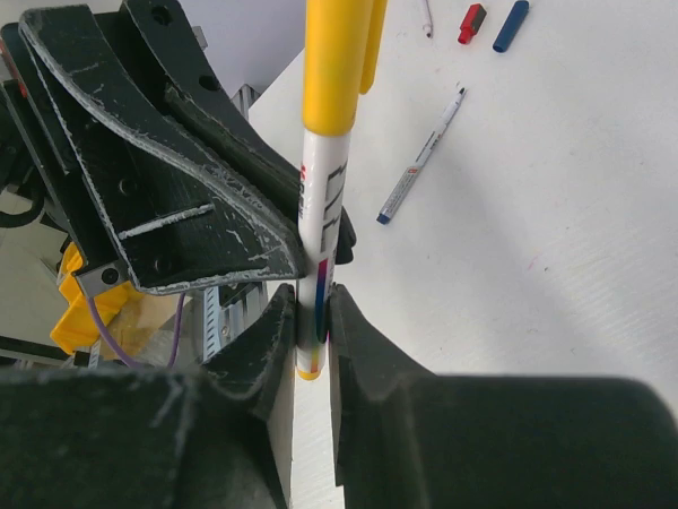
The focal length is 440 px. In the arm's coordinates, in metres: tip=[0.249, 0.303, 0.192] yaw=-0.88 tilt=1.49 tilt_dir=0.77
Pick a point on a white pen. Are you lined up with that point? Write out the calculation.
White pen: pixel (423, 2)
Spot straight below the gripper: (313, 292)
Error right in the picture ≈ -0.003 m
Error up in the picture ≈ 0.395 m
Picture right, in the arm's axes = (cos(yaw), sin(yaw)) = (cos(-0.88), sin(-0.88)) = (0.637, -0.771)
Picture up, in the arm's axes = (-sin(yaw), cos(yaw)) = (0.771, 0.637)
Move = error right * picture right + error up * picture up = -0.003 * (0.637, -0.771) + 0.395 * (0.771, 0.637) = (0.303, 0.254) m
Target = tip + move = (0.249, 0.303) + (0.303, 0.254) = (0.552, 0.557) m
Length of the move = sqrt(0.303^2 + 0.254^2) = 0.395 m
Lined up (within 0.02 m)? 0.395 >= 0.02, so no
